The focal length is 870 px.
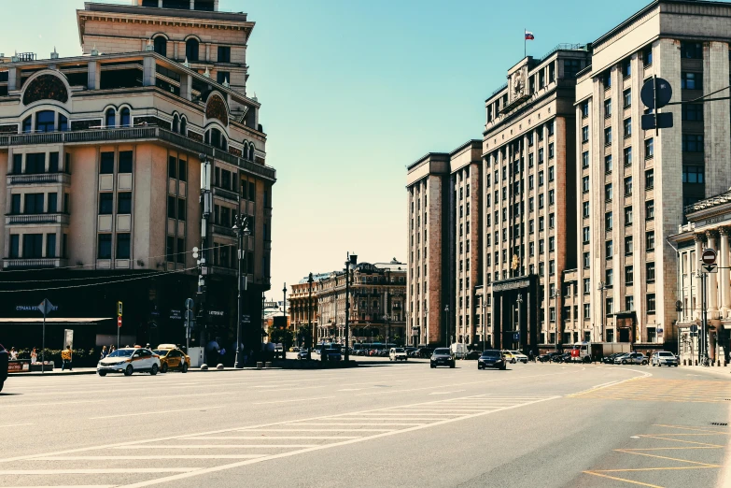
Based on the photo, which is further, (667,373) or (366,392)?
(667,373)

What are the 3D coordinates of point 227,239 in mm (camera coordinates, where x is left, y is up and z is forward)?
(12430, 378, 78562)

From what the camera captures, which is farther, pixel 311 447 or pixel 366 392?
pixel 366 392

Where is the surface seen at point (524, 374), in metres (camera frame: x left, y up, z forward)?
(-9.26, -7.60, 50.94)

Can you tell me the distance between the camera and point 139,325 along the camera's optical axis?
2616 inches

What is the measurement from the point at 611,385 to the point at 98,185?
47.5 meters

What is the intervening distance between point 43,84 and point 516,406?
59776 millimetres

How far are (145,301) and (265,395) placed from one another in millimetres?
43731

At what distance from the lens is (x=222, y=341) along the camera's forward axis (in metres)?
76.9

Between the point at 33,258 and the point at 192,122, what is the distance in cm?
1729

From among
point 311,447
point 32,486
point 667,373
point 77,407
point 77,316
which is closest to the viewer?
point 32,486

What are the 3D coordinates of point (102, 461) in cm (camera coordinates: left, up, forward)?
(341, -281, 1131)

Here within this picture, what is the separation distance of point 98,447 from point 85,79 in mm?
64814

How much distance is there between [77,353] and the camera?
183ft

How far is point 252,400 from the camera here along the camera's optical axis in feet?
77.4

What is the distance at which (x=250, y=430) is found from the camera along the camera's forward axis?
1548 cm

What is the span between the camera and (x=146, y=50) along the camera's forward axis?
70500mm

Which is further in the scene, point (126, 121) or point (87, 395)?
point (126, 121)

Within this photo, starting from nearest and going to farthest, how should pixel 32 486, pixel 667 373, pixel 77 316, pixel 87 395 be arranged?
pixel 32 486 < pixel 87 395 < pixel 667 373 < pixel 77 316

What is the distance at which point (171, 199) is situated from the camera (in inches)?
2827

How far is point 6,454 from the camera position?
38.7 feet

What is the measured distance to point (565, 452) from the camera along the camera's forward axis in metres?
13.2

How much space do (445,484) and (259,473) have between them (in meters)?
2.28
